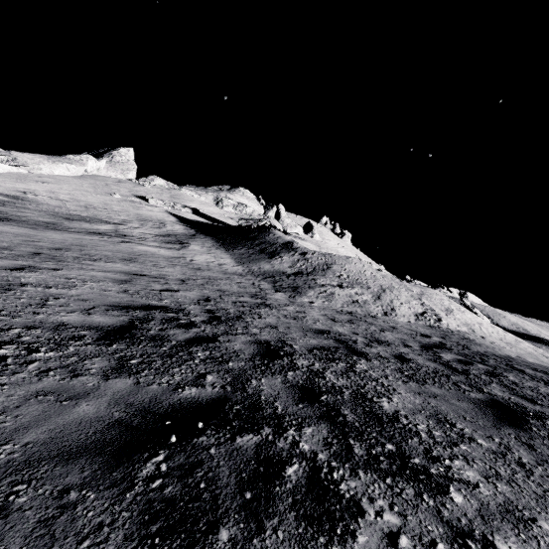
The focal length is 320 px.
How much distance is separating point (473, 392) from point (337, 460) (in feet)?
12.1

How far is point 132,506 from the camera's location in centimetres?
156

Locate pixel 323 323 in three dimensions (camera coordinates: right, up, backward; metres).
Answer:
(1.39, -1.39, -9.22)

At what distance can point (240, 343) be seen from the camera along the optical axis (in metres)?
4.89

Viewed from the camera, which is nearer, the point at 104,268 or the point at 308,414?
the point at 308,414

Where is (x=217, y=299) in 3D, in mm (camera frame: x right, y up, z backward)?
(-1594, -684, -8888)

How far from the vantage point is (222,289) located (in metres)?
11.1

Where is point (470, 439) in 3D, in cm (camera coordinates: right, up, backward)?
(181, -152, -303)

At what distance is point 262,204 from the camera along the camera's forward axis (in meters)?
58.6

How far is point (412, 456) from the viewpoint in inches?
96.9

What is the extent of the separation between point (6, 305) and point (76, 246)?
837cm

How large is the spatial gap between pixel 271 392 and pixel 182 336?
82.9 inches

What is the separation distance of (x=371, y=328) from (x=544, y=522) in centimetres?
877

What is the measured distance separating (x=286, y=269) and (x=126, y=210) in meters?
18.5

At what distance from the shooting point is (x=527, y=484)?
2389 mm

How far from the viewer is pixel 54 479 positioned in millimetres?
1646

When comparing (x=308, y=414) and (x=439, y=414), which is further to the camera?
(x=439, y=414)

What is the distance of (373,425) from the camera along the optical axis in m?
2.87

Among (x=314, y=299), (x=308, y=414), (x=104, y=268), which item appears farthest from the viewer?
(x=314, y=299)

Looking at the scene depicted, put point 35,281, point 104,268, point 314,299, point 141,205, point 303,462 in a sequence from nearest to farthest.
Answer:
point 303,462 < point 35,281 < point 104,268 < point 314,299 < point 141,205

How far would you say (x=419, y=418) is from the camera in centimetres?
328

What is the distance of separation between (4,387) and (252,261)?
1757cm

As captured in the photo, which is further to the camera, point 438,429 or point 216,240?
point 216,240
